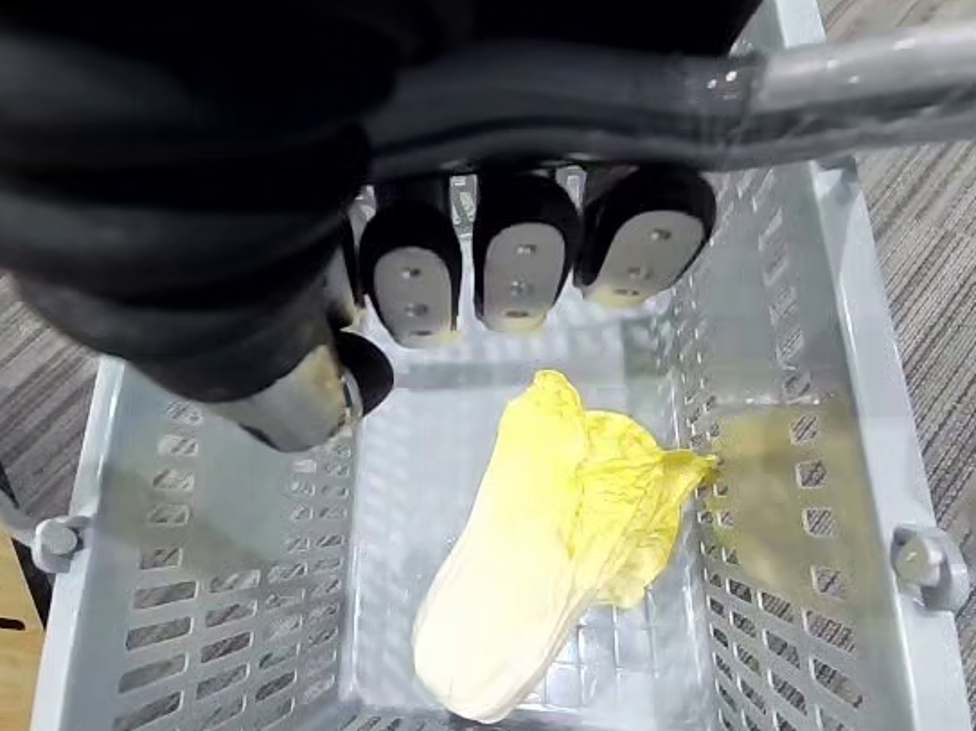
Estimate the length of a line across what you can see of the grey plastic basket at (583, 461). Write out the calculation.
Actual span ≈ 23.3 cm
Edges: (83, 461), (919, 461)
Apparent span = 919 − 83 = 836 px
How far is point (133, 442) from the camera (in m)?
0.19
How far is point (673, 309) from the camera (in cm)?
29.7
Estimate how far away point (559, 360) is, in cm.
34.1
